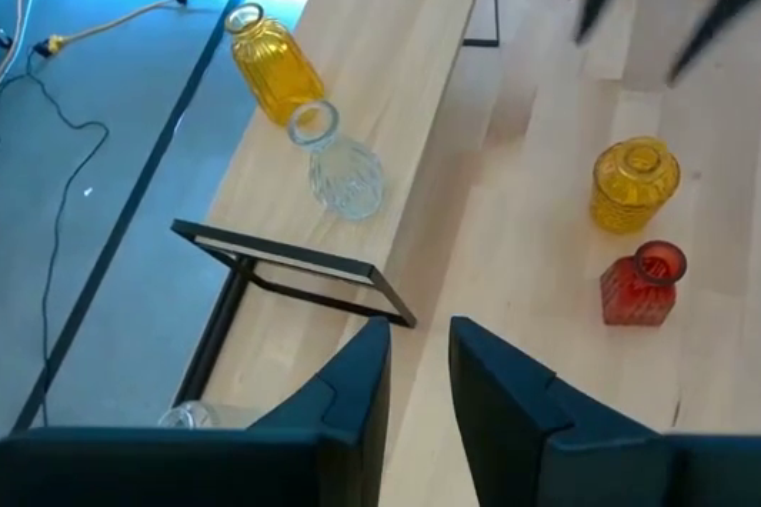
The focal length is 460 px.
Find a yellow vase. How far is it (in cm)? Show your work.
Position in the image: (276, 69)
Endpoints: (244, 77), (295, 43)
Span in pixels = √((295 - 244)² + (77 - 43)²) = 61 px
Physical span ≈ 5.6 cm
Depth = focal length × physical span / span in pixels = 460 × 5.6 / 61 = 42.2 cm
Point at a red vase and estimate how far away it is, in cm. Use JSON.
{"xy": [641, 277], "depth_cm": 37.0}
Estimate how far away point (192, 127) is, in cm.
194.9
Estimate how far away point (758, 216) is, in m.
0.456
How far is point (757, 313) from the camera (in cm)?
42.6
